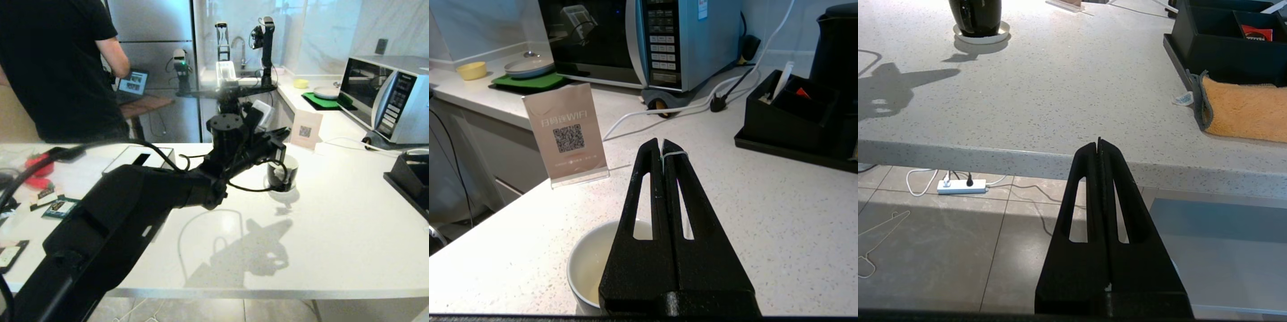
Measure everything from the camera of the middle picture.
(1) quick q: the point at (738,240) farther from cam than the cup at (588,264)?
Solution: Yes
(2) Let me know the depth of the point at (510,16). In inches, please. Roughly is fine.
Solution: 56 in or so.
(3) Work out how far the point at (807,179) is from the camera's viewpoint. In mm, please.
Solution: Approximately 438 mm.
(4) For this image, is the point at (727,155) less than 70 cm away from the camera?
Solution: Yes
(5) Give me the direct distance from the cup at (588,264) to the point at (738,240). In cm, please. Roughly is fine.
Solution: Best guess: 20 cm.
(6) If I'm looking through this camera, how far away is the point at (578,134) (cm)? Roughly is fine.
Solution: Roughly 46 cm.
